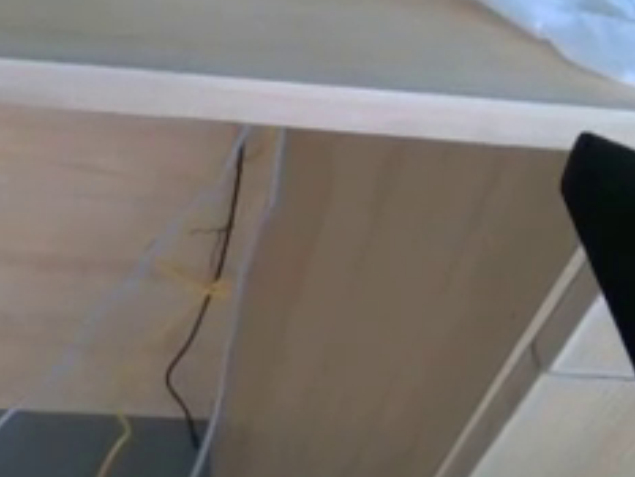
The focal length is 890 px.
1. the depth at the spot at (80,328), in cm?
110.0 cm.
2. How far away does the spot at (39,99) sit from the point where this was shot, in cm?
27.4 cm.
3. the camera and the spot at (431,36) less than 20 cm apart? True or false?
False.
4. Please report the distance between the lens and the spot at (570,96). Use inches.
12.2 in.
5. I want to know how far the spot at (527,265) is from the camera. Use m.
0.441 m.
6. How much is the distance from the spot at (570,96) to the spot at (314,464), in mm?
507 mm.
